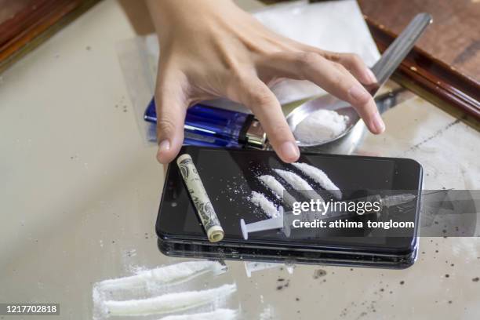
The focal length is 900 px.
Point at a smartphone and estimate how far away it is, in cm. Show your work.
Location: (275, 245)
Opposite edges: (160, 207), (416, 214)
Size in the image = sqrt((416 - 160)^2 + (214 - 207)^2) = 256 px
True size: about 14.1 cm
Depth = focal length * true size / size in the image = 900 * 14.1 / 256 = 49.6 cm
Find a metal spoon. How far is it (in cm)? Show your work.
Location: (377, 70)
Opposite edges: (297, 141), (430, 22)
Size in the image = sqrt((430 - 297)^2 + (141 - 22)^2) = 178 px
True size: about 11.1 cm
Depth = focal length * true size / size in the image = 900 * 11.1 / 178 = 56.1 cm
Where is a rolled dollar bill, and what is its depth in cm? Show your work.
Location: (200, 198)
Opposite edges: (182, 154), (218, 241)
Size in the image = sqrt((218 - 182)^2 + (241 - 154)^2) = 94 px
True size: about 5.1 cm
Depth = focal length * true size / size in the image = 900 * 5.1 / 94 = 48.8 cm
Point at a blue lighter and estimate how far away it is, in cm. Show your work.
Location: (217, 127)
Opposite edges: (145, 113), (266, 136)
Size in the image = sqrt((266 - 145)^2 + (136 - 113)^2) = 123 px
True size: about 7.3 cm
Depth = focal length * true size / size in the image = 900 * 7.3 / 123 = 53.4 cm
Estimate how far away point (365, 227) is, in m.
0.480
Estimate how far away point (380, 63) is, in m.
0.561
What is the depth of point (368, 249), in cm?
47.7
